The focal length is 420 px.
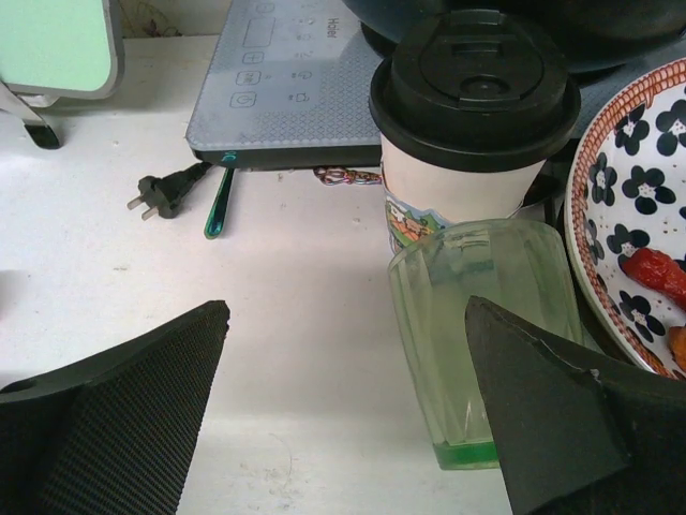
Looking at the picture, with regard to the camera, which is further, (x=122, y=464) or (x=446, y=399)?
(x=446, y=399)

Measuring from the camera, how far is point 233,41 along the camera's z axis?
0.331 metres

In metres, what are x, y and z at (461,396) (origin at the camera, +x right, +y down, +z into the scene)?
(0.044, 0.052, 0.160)

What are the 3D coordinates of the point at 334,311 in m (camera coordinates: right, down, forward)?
(-0.007, 0.030, 0.244)

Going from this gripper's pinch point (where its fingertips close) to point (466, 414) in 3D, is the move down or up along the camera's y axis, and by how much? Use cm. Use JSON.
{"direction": "down", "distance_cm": 4.0}

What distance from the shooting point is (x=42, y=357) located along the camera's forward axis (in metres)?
0.237

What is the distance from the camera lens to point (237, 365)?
0.228 metres

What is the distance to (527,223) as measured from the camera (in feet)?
0.579

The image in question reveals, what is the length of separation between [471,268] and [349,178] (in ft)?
0.505

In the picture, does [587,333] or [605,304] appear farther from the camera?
[587,333]

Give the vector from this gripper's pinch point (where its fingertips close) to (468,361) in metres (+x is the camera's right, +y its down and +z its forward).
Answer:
(0.053, 0.021, 0.012)

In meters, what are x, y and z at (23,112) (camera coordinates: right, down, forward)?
(-0.253, -0.116, 0.326)

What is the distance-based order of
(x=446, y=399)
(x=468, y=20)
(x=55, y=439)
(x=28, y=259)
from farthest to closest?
(x=28, y=259) → (x=468, y=20) → (x=446, y=399) → (x=55, y=439)

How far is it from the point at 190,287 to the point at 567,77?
224mm

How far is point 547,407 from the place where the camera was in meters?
0.089

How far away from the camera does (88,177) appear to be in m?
0.319

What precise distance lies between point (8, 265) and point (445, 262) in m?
0.283

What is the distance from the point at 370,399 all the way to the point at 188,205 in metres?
0.184

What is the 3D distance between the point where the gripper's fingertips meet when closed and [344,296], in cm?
10.1

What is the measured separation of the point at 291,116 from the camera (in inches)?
10.78

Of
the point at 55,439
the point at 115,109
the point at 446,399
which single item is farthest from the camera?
the point at 115,109

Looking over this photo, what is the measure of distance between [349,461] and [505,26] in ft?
0.689

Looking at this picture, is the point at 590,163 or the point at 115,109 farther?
the point at 115,109

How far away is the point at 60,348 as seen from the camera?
0.784 ft

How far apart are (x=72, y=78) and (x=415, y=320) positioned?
298 millimetres

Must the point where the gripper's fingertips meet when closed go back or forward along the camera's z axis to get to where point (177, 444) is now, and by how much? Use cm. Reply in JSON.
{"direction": "back", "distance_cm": 4.1}

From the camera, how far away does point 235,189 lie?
0.992 ft
